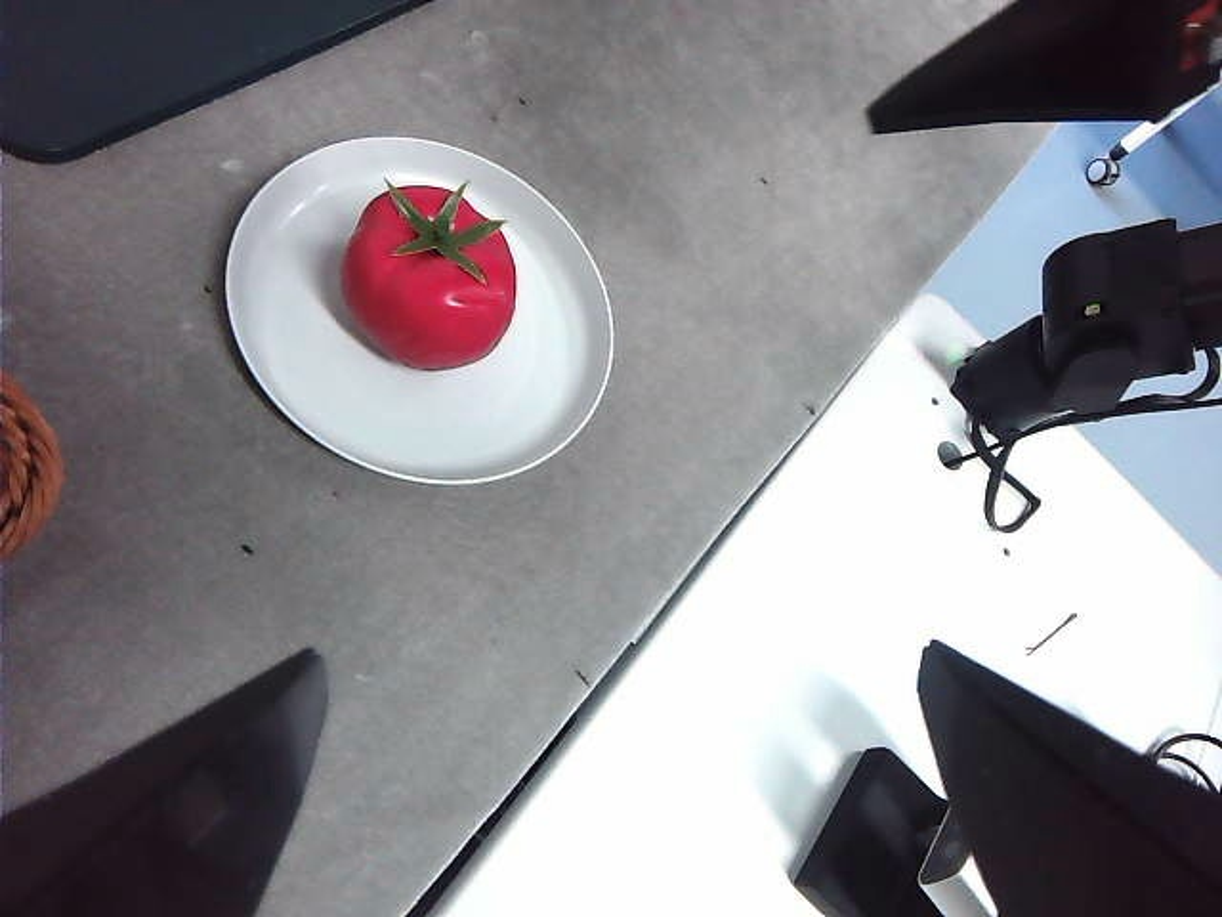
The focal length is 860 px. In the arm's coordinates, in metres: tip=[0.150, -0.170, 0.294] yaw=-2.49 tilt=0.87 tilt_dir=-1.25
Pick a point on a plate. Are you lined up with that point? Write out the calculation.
Plate: pixel (482, 421)
Spot straight below the gripper: (388, 805)
Gap right in the image ≈ 0.023 m
Gap up in the image ≈ 0.176 m
Image right, in the arm's axes = (cos(yaw), sin(yaw)) = (cos(-2.49), sin(-2.49)) = (-0.795, -0.606)
Image up, in the arm's axes = (-sin(yaw), cos(yaw)) = (0.606, -0.795)
Move = gap right × image right + gap up × image up = 0.023 × (-0.795, -0.606) + 0.176 × (0.606, -0.795) = (0.088, -0.154) m
Target = tip + move = (0.150, -0.170) + (0.088, -0.154) = (0.238, -0.324) m
Distance to move = √(0.088² + (-0.154)²) = 0.177 m
Lined up (within 0.02 m)? 0.177 ≥ 0.02, so no
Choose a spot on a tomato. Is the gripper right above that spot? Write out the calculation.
Tomato: pixel (430, 277)
Spot straight below the gripper: (388, 805)
Gap right in the image ≈ -0.015 m, after correcting for the viewing angle (in raw pixels, the point is right of the landing spot)
Gap up in the image ≈ 0.209 m
Image right, in the arm's axes = (cos(yaw), sin(yaw)) = (cos(-2.49), sin(-2.49)) = (-0.795, -0.606)
Image up, in the arm's axes = (-sin(yaw), cos(yaw)) = (0.606, -0.795)
Move = gap right × image right + gap up × image up = -0.015 × (-0.795, -0.606) + 0.209 × (0.606, -0.795) = (0.139, -0.157) m
Target = tip + move = (0.150, -0.170) + (0.139, -0.157) = (0.289, -0.327) m
Distance to move = √(0.139² + (-0.157)²) = 0.210 m
Lined up (within 0.02 m)? 0.210 ≥ 0.02, so no
